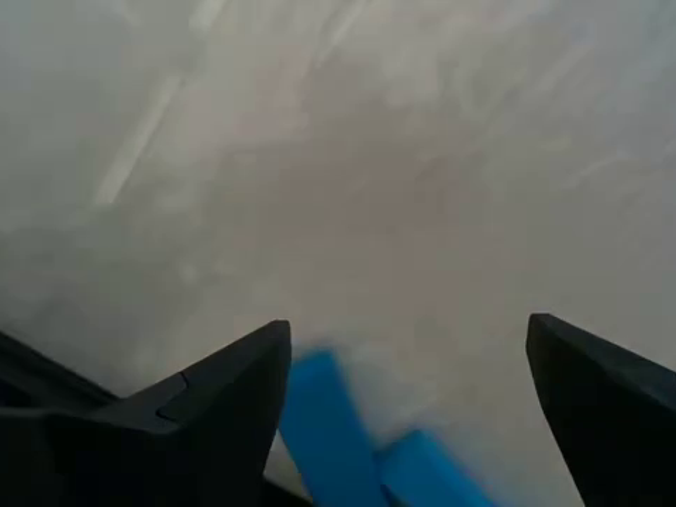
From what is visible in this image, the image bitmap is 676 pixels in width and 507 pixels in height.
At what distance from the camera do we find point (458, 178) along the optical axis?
0.163m

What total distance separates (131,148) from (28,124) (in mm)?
34

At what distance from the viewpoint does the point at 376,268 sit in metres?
0.174

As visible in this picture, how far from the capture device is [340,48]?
5.86 inches

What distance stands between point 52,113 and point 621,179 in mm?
201

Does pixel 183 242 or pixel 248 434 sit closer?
pixel 248 434

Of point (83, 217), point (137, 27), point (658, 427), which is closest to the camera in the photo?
point (658, 427)

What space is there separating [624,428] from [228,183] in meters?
0.136

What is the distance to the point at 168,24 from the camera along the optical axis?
14.7 centimetres

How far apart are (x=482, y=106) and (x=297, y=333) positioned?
10.9cm

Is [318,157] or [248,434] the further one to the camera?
[318,157]

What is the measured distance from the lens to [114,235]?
0.169 metres

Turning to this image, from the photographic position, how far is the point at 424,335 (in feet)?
0.602

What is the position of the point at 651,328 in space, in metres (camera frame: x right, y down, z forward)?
(0.129, 0.031, 0.182)

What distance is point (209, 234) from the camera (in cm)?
16.9

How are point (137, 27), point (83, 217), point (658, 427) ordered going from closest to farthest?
1. point (658, 427)
2. point (137, 27)
3. point (83, 217)

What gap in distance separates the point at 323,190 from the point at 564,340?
99 millimetres

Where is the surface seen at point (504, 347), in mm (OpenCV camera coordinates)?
(69, 39, 185)

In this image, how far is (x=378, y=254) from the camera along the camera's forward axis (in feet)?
0.564

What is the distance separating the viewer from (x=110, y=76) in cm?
15.2

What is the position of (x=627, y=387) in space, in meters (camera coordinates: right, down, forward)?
(0.045, 0.021, 0.069)

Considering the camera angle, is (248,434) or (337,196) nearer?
(248,434)

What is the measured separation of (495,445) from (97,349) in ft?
0.573
